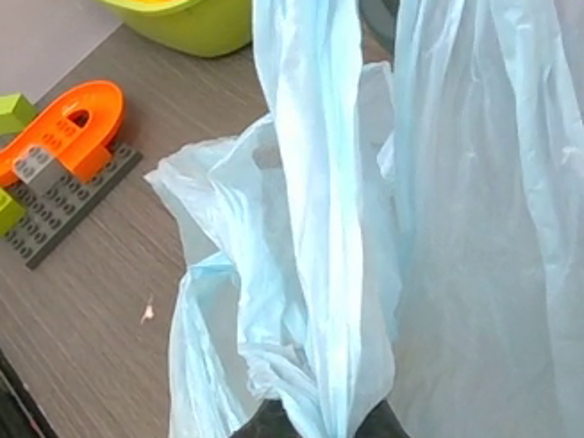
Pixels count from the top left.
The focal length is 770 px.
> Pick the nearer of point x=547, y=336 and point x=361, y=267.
point x=361, y=267
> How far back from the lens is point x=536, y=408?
14.5 cm
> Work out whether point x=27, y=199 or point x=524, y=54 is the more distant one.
point x=27, y=199
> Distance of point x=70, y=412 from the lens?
52.7 cm
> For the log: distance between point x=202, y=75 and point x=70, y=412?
30.9 cm
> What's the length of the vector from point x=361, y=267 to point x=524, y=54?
5.1 cm
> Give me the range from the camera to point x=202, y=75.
68.7 cm
